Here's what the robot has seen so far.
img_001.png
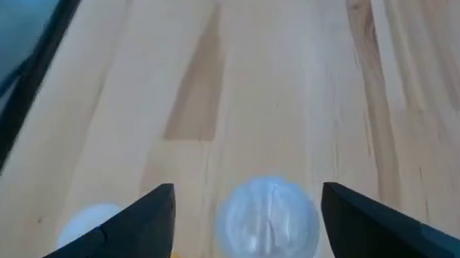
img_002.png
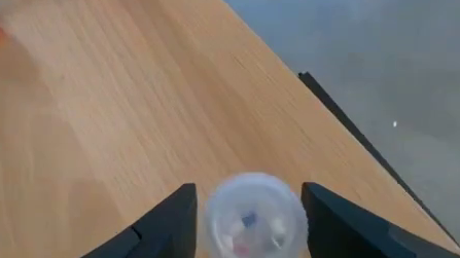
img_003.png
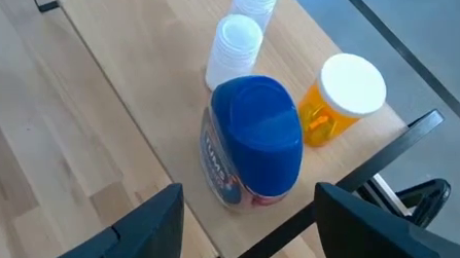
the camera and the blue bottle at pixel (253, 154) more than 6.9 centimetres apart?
Yes.
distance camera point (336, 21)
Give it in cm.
Roughly 178.1 centimetres.
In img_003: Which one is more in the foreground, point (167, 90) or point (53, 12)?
Going with point (167, 90).
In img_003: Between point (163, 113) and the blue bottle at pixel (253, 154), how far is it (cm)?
approx 11.4 centimetres
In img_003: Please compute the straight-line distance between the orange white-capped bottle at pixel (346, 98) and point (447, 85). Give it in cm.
It comes to 187.1 centimetres.
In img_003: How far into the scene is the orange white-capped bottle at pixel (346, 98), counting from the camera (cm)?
Close to 21.3 centimetres.
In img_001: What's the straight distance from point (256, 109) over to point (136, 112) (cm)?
They're about 7.4 centimetres apart.
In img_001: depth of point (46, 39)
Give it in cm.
Roughly 25.8 centimetres.
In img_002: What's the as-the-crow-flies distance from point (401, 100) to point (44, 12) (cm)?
About 131.5 centimetres.
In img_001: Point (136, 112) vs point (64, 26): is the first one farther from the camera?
No.
